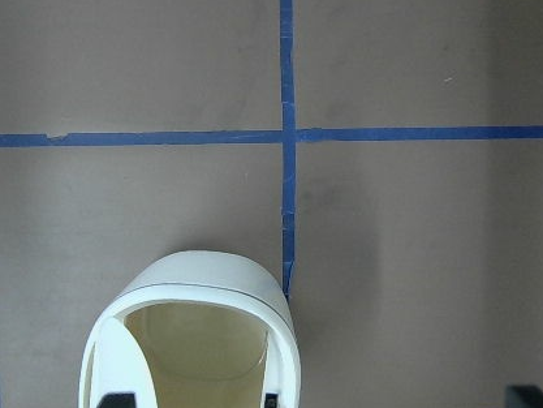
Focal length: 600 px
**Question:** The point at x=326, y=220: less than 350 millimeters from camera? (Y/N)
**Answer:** N

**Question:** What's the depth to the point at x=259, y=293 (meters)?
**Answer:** about 0.385 meters

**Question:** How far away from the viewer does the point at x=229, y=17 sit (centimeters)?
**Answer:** about 45.4 centimeters

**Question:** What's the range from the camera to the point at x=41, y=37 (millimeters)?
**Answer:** about 455 millimeters

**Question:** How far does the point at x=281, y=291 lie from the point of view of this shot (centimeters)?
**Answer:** about 45.4 centimeters

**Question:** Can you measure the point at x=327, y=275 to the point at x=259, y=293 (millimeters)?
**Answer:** about 115 millimeters

